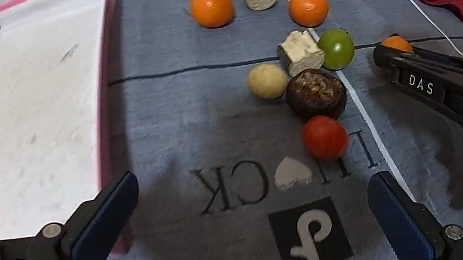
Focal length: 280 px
With scissors working up from the picture's bottom, which of the small yellow fruit at (267, 81) or the red tomato at (324, 137) do they reach first? the red tomato
Sorting the image centre and the red tomato at (324, 137) by x ascending, which comes first, the object or the centre? the centre
